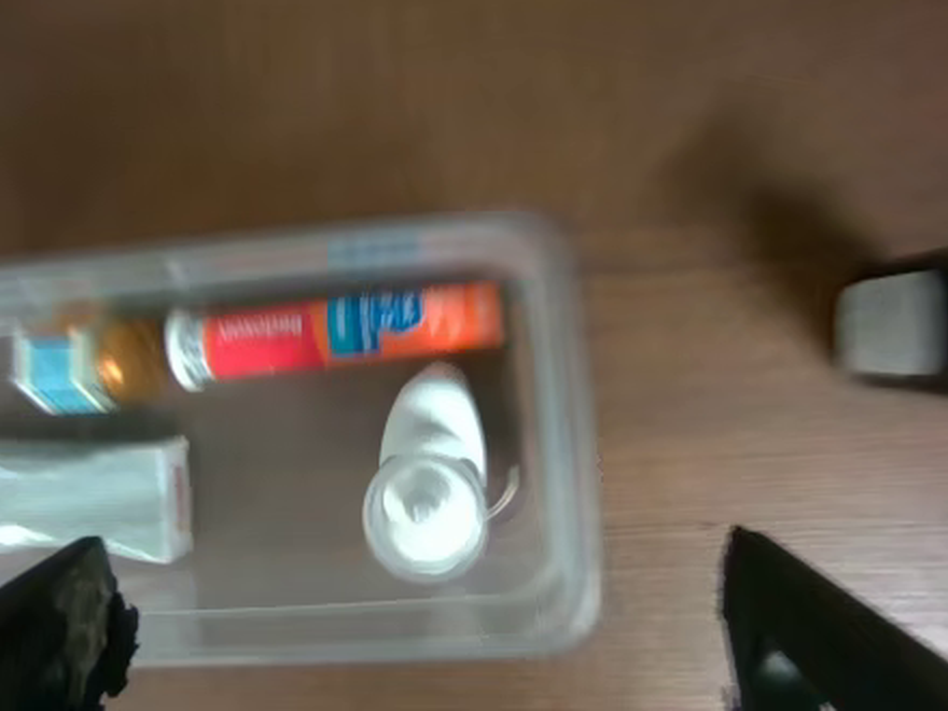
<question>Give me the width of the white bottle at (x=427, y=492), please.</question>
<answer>3 centimetres</answer>
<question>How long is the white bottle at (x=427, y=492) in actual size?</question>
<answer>6 centimetres</answer>
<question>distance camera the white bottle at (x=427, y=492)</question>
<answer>19 centimetres</answer>
